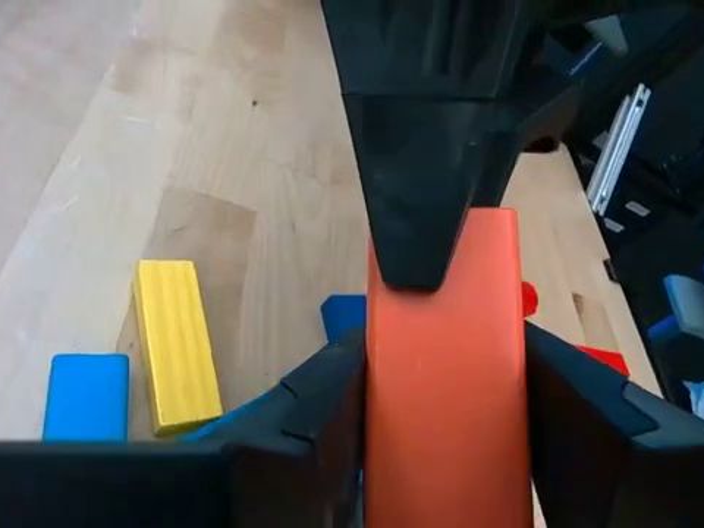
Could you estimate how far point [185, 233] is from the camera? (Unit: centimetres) 24.5 cm
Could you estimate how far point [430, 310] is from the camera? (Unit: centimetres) 8.7 cm
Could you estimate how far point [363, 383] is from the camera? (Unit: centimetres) 8.6 cm
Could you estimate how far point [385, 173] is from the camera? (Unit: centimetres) 8.7 cm
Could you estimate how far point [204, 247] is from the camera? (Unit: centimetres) 24.6 cm
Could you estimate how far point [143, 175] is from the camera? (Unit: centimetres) 25.1 cm
